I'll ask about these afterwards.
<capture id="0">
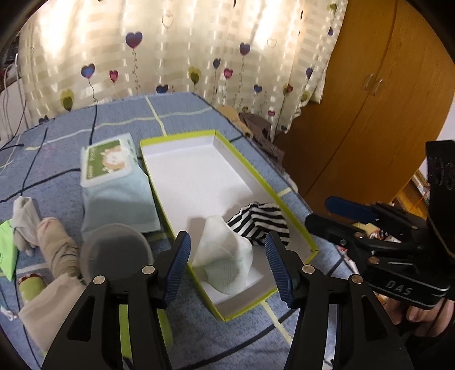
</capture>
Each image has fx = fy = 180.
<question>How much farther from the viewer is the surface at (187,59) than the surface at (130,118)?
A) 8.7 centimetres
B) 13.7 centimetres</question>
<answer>B</answer>
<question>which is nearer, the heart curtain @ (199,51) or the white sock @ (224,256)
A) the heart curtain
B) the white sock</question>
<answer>B</answer>
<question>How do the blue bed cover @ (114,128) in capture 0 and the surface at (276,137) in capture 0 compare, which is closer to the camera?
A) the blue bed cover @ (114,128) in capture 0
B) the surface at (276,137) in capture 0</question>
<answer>A</answer>
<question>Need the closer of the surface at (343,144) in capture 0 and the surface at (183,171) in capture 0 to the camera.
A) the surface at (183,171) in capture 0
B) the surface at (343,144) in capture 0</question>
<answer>A</answer>
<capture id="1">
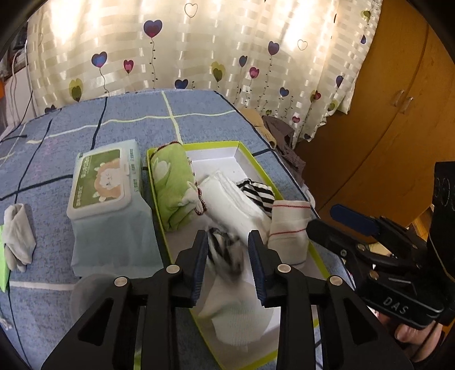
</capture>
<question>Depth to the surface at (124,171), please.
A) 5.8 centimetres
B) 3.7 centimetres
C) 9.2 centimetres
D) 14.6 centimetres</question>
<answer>D</answer>
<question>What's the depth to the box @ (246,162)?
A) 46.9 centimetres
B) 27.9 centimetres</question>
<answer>B</answer>
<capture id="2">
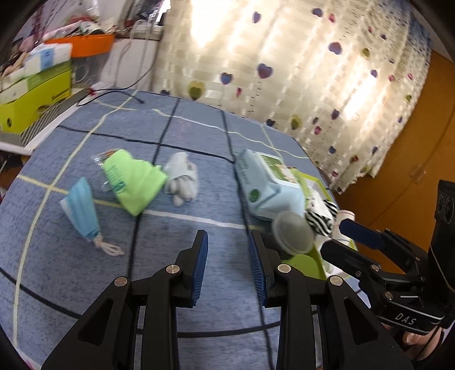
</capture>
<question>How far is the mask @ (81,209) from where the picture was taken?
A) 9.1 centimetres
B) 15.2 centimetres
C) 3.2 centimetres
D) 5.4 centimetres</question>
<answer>B</answer>
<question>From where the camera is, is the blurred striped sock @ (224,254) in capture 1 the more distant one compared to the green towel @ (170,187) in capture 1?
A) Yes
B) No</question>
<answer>B</answer>
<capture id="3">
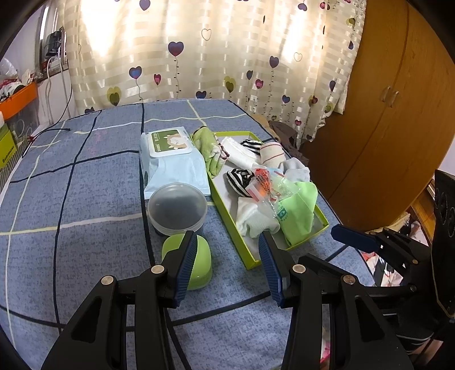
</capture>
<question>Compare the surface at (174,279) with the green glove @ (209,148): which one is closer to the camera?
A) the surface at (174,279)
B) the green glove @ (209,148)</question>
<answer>A</answer>
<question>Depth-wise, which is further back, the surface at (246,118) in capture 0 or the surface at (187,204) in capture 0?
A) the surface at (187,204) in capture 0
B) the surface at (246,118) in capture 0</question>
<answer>B</answer>
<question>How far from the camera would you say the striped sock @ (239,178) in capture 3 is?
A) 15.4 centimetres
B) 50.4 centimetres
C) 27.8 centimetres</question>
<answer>C</answer>
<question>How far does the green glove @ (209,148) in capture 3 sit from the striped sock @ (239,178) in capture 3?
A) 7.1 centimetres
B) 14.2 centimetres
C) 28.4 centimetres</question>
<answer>A</answer>
